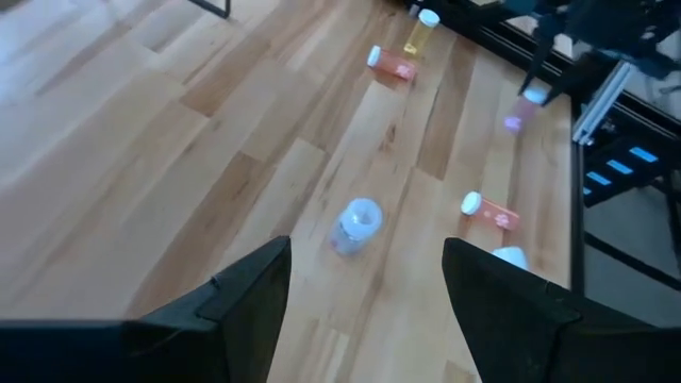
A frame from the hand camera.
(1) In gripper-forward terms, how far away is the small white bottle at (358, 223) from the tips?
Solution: Roughly 0.169m.
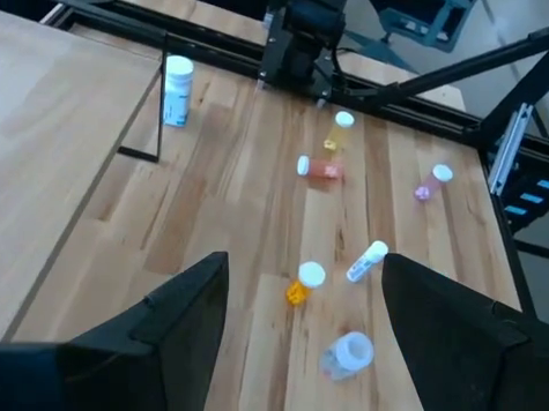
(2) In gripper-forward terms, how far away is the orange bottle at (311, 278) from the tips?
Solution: Roughly 0.232m.
